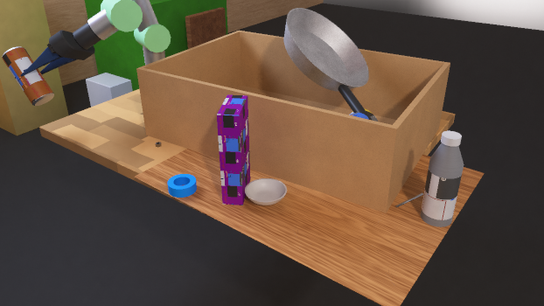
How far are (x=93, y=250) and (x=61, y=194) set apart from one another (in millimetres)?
452

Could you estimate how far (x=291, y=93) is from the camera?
4.233 ft

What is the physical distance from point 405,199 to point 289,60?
55.8 centimetres

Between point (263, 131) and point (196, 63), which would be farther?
point (196, 63)

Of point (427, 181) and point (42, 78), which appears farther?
point (42, 78)

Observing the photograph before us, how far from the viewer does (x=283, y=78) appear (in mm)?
1281

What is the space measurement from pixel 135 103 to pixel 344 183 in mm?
700

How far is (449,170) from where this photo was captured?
729 mm

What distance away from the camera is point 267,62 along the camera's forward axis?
4.225ft

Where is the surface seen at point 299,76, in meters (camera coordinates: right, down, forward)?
(0.077, -0.214, 1.251)

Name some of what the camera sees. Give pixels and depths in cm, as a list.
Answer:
- box (233,149): 78.4 cm
- bowl (266,191): 87.6 cm
- can (29,79): 101.3 cm
- pan (325,54): 107.3 cm

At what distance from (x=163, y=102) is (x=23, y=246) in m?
1.092

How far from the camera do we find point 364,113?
2.943 feet

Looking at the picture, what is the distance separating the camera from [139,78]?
1018mm

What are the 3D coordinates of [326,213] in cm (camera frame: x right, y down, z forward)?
(9.9, 10.9, 82.0)

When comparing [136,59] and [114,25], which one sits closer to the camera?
[114,25]

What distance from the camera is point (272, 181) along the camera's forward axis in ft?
2.887

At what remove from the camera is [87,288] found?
5.045ft
